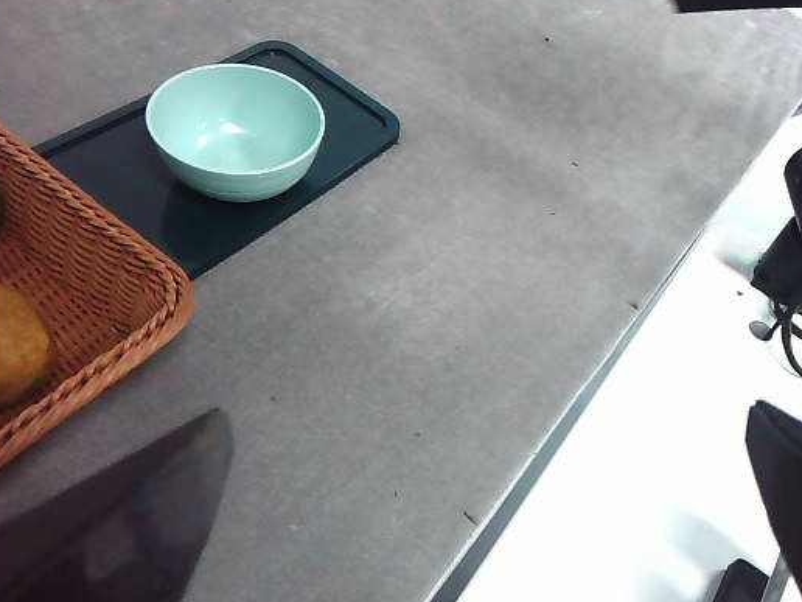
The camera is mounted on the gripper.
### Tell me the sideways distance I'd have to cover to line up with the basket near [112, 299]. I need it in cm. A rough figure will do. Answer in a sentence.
The side-to-side move that centers the gripper on the basket is 23 cm to the left.

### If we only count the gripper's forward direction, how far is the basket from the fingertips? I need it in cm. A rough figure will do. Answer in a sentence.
The along-axis distance from the fingertips to the basket works out to 29 cm.

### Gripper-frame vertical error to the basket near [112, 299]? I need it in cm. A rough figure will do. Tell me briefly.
Move 11 cm down.

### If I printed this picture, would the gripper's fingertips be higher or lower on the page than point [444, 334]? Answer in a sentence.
The gripper's fingertips are lower in the picture.

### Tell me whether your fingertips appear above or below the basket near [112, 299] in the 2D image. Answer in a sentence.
The fingertips appear below the basket near [112, 299] in the 2D image.

